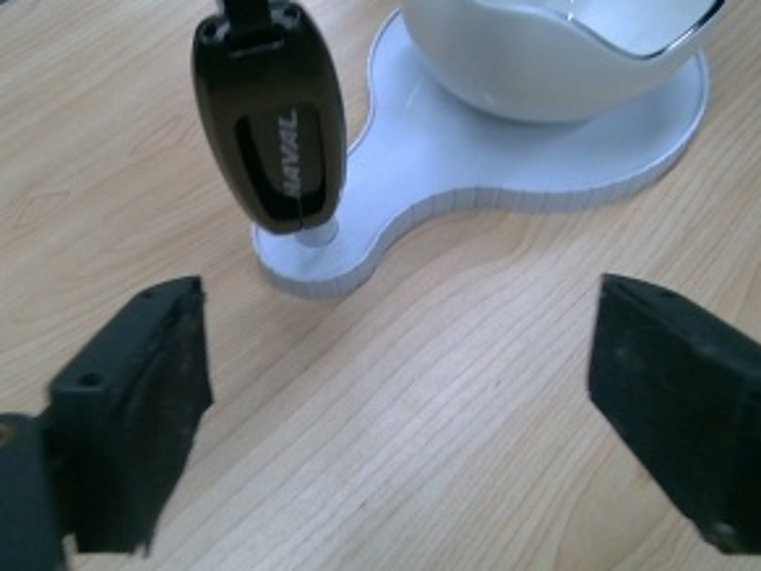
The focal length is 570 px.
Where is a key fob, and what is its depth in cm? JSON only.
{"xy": [264, 66], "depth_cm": 14.8}
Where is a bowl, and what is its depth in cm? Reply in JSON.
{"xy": [548, 40], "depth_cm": 20.1}
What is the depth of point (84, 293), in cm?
26.4
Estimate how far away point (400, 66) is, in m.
0.297
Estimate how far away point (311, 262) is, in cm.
24.3
